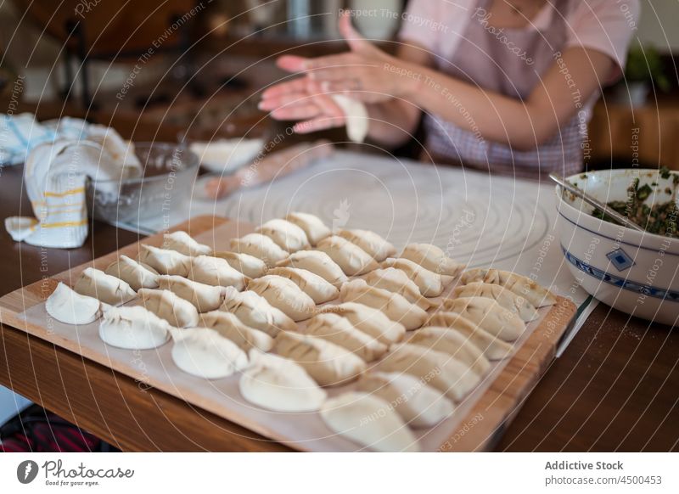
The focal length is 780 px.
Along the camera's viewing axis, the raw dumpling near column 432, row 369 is 0.69 m out.
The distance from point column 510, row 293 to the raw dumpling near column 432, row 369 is 0.17 m.
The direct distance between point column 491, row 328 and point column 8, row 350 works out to 0.48 m.
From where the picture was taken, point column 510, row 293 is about 0.81 m away.
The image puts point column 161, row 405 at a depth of 0.69 m.
